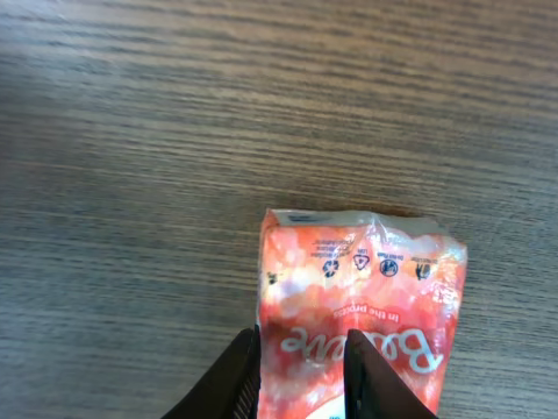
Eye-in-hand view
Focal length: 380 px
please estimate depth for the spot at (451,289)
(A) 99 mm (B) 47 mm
A
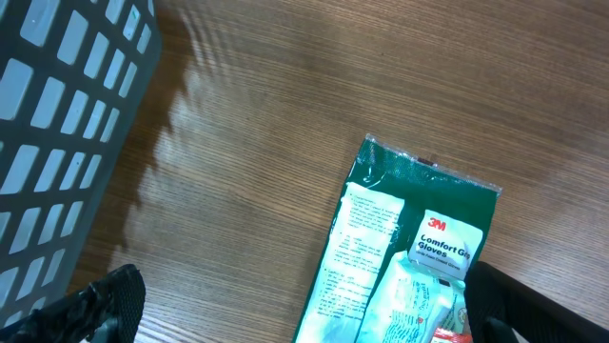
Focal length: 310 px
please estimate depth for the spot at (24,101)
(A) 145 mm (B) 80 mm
A
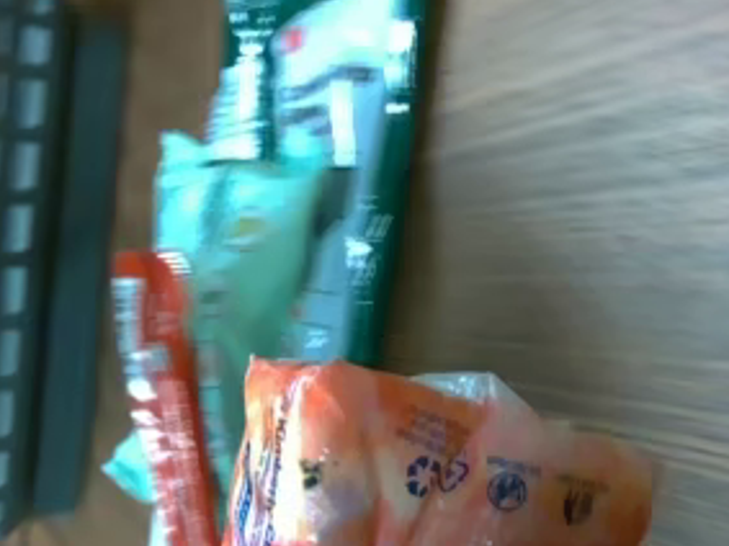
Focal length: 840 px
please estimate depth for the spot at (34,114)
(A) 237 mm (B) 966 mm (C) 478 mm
C
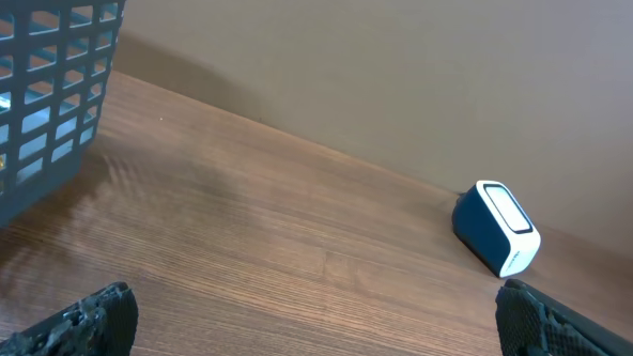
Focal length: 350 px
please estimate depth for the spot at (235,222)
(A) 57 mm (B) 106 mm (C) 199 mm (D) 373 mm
D
